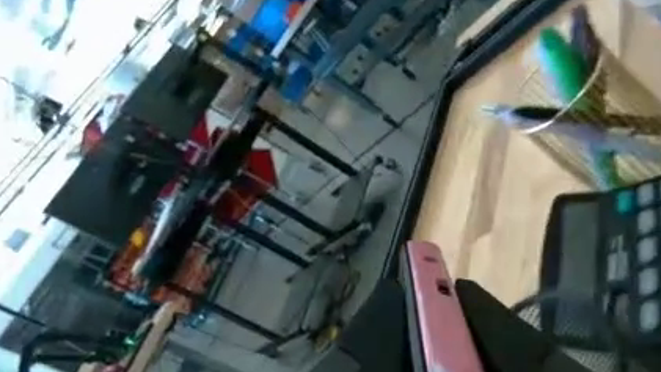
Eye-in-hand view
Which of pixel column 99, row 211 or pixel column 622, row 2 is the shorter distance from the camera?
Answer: Pixel column 622, row 2.
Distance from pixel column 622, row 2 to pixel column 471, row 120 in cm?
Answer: 23 cm.
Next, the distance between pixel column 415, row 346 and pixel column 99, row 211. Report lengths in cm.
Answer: 299 cm.
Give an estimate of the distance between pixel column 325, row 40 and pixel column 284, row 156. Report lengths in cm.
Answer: 127 cm.
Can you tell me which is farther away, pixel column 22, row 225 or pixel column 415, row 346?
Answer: Pixel column 22, row 225.
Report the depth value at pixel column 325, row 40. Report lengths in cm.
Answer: 352 cm.
